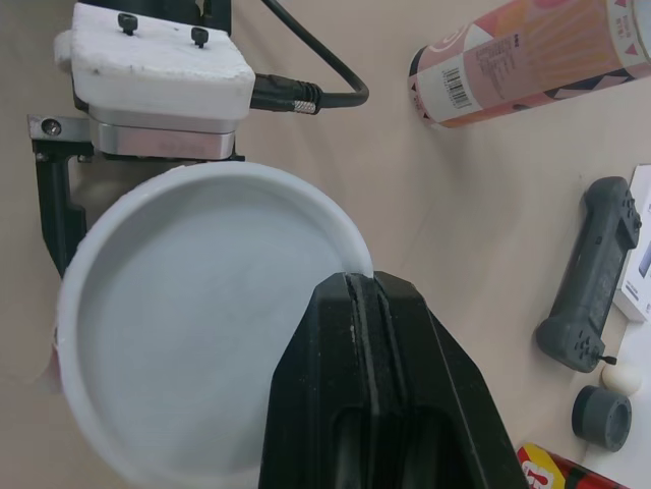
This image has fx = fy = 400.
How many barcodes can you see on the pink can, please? One barcode
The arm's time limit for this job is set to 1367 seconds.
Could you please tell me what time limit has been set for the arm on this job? 1367 seconds
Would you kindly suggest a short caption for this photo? Robot gripper at work on a cluttered tabletop
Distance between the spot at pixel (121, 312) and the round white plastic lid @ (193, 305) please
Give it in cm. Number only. 1.5
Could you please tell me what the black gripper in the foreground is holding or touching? It appears to be gripping the rim of a round white dish-like object.
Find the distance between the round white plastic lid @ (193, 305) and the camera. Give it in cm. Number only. 9.1
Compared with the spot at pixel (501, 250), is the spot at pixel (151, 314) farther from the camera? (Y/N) N
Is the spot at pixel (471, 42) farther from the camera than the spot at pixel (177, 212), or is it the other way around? spot at pixel (471, 42)
